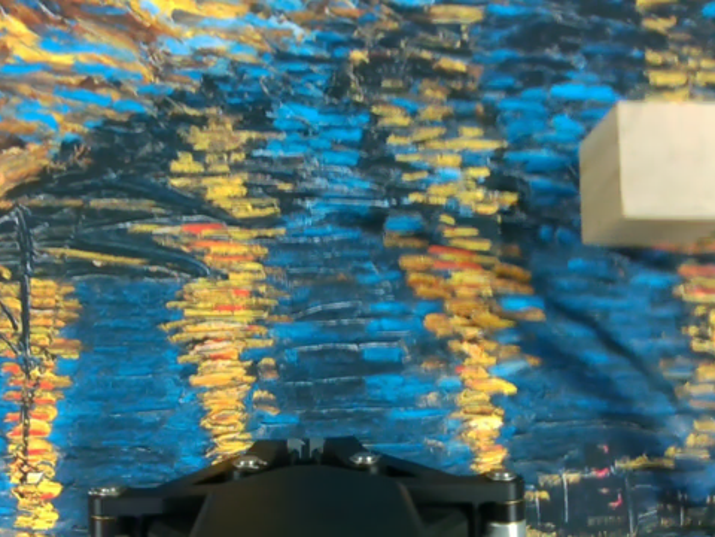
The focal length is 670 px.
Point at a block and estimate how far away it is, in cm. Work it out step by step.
Location: (660, 151)
Edge pixels: (662, 101), (664, 243)
Size in the image = √((664 − 662)² + (243 − 101)²) = 142 px
Real size ≈ 7.4 cm
Distance = focal length × real size ÷ size in the image = 670 × 7.4 ÷ 142 = 34.9 cm
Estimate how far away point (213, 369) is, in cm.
38.4
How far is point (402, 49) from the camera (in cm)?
40.7
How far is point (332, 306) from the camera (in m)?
0.386
